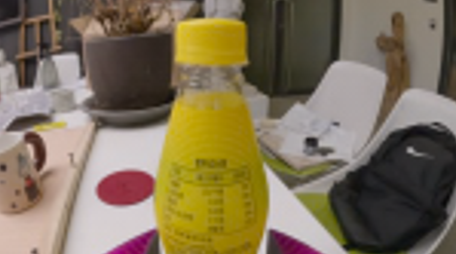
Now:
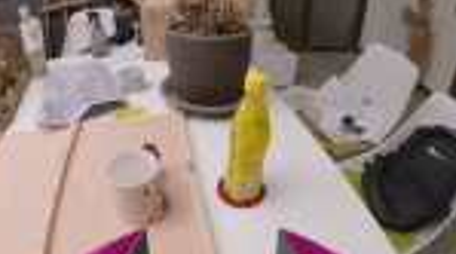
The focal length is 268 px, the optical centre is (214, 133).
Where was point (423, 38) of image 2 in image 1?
[400, 62]
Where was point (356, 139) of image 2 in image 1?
[322, 160]
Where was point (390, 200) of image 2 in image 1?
[366, 218]
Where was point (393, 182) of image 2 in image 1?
[367, 196]
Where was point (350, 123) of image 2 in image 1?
[314, 145]
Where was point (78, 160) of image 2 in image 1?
out of view
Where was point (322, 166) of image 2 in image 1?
hidden
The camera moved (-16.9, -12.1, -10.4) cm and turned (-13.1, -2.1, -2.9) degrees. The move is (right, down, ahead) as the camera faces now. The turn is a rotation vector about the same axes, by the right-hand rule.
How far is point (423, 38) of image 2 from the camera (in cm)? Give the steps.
Same point in image 1: (400, 62)
Lens distortion: too large to triangulate
Estimated depth ≈ 221.5 cm
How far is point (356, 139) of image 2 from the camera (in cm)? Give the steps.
Same point in image 1: (322, 160)
Lens distortion: too large to triangulate
Estimated depth ≈ 105.9 cm
